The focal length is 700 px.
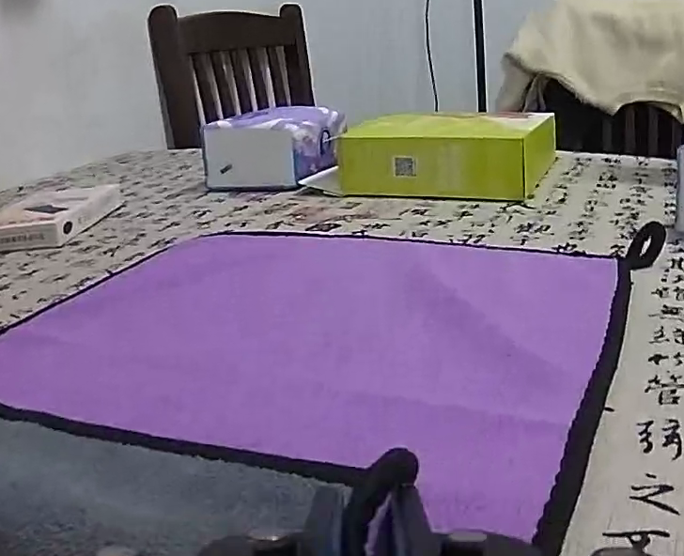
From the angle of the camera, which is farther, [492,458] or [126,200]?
[126,200]

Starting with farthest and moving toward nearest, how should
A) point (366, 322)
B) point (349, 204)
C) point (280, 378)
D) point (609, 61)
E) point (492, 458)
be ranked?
point (609, 61), point (349, 204), point (366, 322), point (280, 378), point (492, 458)

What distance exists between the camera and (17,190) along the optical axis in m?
0.862

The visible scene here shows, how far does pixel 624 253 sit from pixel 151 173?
61.3cm

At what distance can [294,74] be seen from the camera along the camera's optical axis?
1.408 metres

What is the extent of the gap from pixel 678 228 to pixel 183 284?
1.044 ft

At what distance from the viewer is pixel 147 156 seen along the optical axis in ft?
3.298

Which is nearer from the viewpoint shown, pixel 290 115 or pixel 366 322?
pixel 366 322

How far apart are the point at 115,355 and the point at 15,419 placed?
0.251ft

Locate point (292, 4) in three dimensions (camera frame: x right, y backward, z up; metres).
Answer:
(-0.106, -1.396, 0.580)

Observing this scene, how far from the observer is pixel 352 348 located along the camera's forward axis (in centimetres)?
28.9

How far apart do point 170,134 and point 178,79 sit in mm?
97

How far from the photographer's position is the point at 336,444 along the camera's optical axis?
0.718 ft

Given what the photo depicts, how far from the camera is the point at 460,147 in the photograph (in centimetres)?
54.6

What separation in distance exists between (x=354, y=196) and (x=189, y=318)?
28.7 cm

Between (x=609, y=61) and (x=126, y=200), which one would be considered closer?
(x=126, y=200)

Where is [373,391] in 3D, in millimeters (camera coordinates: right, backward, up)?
(11, -251, -41)

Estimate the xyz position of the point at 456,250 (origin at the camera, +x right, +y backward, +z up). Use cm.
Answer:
(6.7, -40.7, 1.7)

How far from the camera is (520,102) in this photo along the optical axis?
1436 millimetres

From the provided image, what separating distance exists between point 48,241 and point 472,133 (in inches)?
13.86

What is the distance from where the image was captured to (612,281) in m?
0.344

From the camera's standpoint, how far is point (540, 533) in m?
0.170

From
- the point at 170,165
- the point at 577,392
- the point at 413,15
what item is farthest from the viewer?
the point at 413,15
